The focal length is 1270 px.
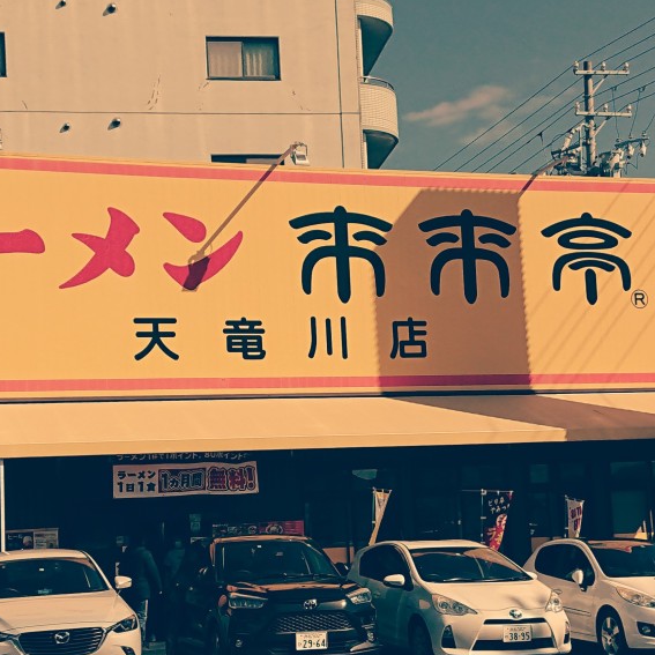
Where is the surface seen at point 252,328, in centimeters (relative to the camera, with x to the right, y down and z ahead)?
(-124, 2, 2083)

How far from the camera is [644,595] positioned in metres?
15.5

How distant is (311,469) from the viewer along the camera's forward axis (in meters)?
21.7

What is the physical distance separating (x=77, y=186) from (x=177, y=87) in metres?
15.0

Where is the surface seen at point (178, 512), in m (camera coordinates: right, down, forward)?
(-2.46, 3.05, 20.76)

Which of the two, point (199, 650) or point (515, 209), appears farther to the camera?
point (515, 209)

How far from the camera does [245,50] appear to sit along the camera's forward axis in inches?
1393

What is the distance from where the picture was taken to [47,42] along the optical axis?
34122mm

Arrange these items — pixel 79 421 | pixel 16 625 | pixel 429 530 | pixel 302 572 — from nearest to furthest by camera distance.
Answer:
pixel 16 625, pixel 302 572, pixel 79 421, pixel 429 530

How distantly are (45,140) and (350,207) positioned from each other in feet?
48.8

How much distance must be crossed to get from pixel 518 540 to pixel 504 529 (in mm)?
350

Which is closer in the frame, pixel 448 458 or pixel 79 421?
pixel 79 421

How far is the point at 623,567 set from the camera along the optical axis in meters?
16.6

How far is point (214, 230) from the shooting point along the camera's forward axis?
20952 mm

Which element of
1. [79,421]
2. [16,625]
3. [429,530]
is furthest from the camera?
[429,530]

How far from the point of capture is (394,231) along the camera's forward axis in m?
22.0

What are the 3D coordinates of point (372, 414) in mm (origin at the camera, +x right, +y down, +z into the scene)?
(724, 1394, 20287)

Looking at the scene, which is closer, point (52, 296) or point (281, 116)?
point (52, 296)

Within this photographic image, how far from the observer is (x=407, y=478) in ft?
72.5

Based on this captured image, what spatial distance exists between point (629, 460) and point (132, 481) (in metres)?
9.38

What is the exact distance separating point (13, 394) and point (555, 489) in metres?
9.94

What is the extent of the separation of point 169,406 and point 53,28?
17681 millimetres

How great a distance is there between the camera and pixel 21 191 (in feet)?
65.6
